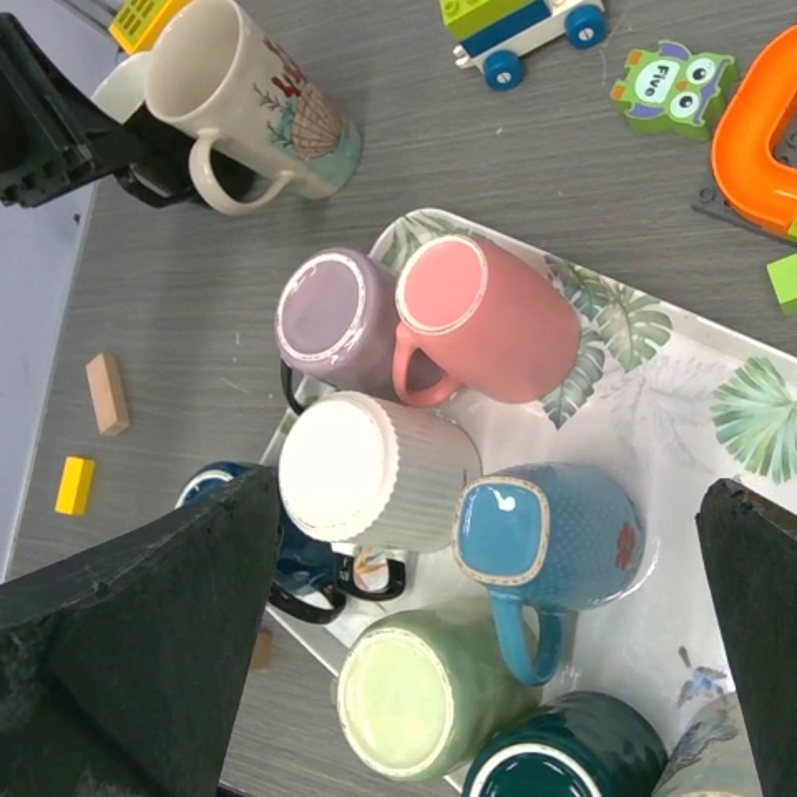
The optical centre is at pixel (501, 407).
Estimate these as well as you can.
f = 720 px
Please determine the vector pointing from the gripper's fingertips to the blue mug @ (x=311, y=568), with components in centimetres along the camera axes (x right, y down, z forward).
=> -12.3, 8.9, 32.7
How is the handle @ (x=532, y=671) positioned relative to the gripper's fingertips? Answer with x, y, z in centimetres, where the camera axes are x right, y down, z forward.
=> 1.9, 11.7, 21.6
